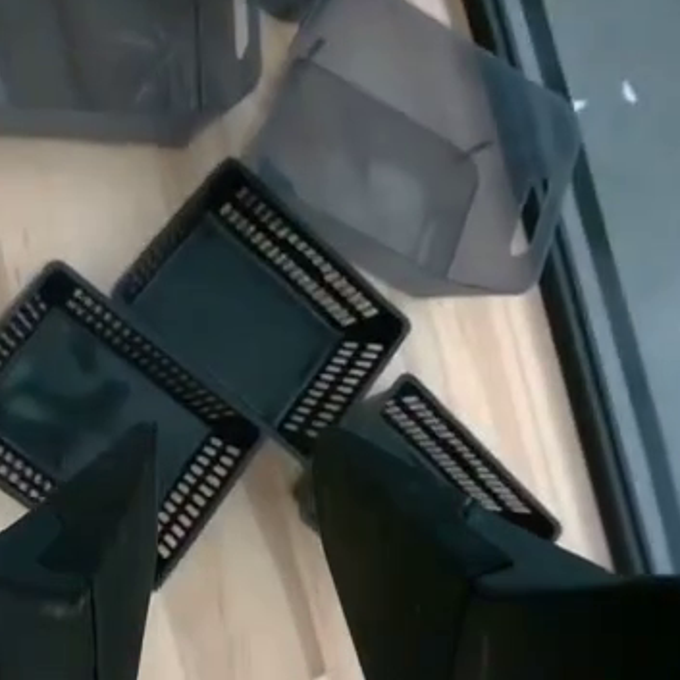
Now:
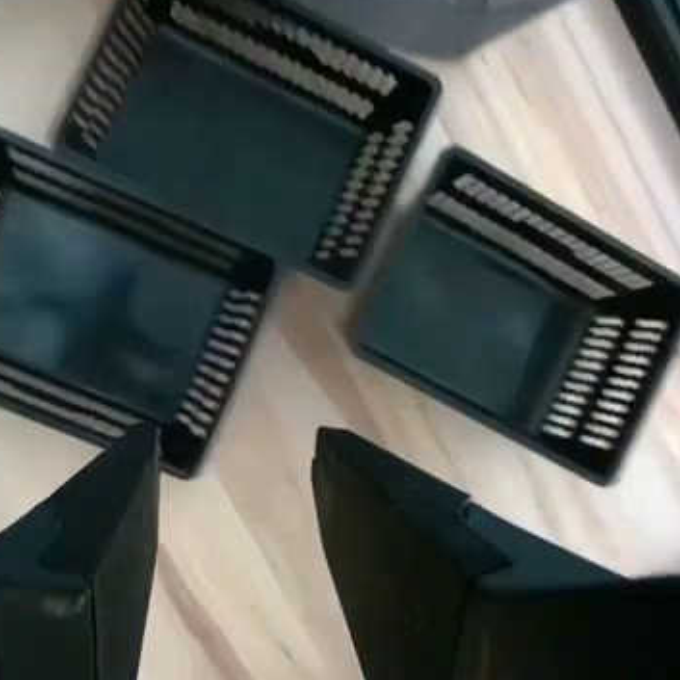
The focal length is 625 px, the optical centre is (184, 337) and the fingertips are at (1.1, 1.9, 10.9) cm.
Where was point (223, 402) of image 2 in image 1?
[188, 533]
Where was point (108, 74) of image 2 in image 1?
[165, 245]
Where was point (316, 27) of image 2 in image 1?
[329, 258]
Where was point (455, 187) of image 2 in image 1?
[403, 401]
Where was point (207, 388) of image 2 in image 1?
[177, 517]
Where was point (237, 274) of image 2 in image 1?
[219, 424]
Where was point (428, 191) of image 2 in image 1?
[384, 399]
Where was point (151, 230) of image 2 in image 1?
[163, 373]
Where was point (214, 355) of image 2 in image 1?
[189, 490]
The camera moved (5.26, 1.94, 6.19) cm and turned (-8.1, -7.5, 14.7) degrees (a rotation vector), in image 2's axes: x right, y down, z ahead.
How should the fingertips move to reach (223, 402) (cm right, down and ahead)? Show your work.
Match in image 1: (188, 533)
Lens distortion: small
Without the rotation = (188, 533) rotated by (8.1, 7.5, -14.7) degrees = (306, 425)
Disparity in x = 306 - 223 = 83 px
Pixels from centre = 306 - 184 = 122 px
Depth = (focal length × move right - pixels from centre × move ahead) / disparity = (625 × 5.26 - 122 × 6.19) / 83 = (3287.5 - 755.18) / 83 = 2532.32 / 83 = 30.5 cm
Right of the camera = (x - centre x) × depth / focal length = (223 - 184) × 30.5 / 625 = 1.9 cm
Down from the camera = (y - centre y) × depth / focal length = (402 - 337) × 30.5 / 625 = 3.2 cm
Offset = (right, down, depth) - fingertips = (1.9, 3.2, 30.5) - (1.1, 1.9, 10.9) = (0.8, 1.3, 19.6) cm
Between the fingers? no
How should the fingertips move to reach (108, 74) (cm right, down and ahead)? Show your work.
Match in image 1: (165, 245)
Lens distortion: small
Without the rotation = (165, 245) rotated by (8.1, 7.5, -14.7) degrees = (212, 150)
Disparity in x = 212 - 108 = 104 px
Pixels from centre = 212 - 184 = 28 px
Depth = (focal length × move right - pixels from centre × move ahead) / disparity = (625 × 5.26 - 28 × 6.19) / 104 = (3287.5 - 173.32) / 104 = 3114.18 / 104 = 29.9 cm
Right of the camera ≈ -3.6 cm
Down from the camera ≈ -12.8 cm
Offset = (right, down, depth) - fingertips = (-3.6, -12.8, 29.9) - (1.1, 1.9, 10.9) = (-4.7, -14.7, 19.0) cm
Between the fingers? no
